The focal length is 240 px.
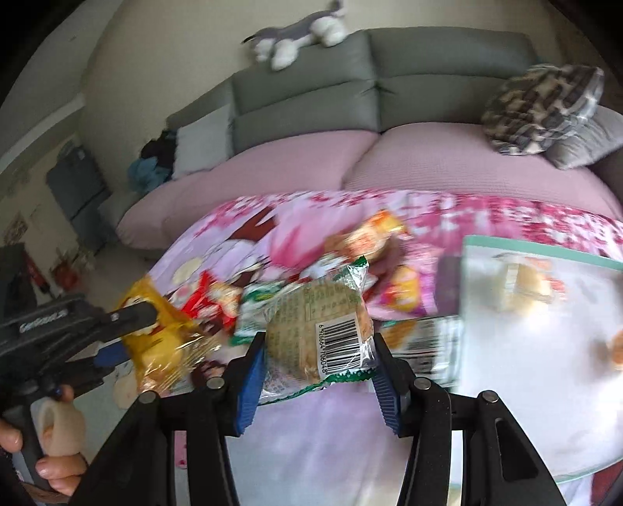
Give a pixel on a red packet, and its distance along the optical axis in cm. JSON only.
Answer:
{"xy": [206, 300], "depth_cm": 23.3}

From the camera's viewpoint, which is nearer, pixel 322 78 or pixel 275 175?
pixel 275 175

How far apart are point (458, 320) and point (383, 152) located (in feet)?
1.62

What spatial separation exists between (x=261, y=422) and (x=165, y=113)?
6.662ft

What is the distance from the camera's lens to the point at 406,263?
203mm

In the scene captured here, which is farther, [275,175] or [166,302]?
[275,175]

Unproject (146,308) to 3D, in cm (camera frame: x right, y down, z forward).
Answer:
(-12.3, 2.4, 14.1)

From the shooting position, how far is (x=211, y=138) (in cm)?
105.7

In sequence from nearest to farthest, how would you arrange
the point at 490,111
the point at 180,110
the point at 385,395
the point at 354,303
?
the point at 385,395, the point at 354,303, the point at 490,111, the point at 180,110

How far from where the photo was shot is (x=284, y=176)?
575mm

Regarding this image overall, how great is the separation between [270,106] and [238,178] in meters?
0.58

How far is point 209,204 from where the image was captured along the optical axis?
2.178 feet

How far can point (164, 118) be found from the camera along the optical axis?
1.25 metres

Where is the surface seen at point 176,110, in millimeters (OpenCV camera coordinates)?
(-1012, -1192, 1206)

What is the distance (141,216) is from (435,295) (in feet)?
4.32

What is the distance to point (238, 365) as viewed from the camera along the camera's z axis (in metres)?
0.09

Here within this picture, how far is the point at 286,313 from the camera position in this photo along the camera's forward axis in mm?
114

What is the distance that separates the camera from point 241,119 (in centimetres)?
103.5
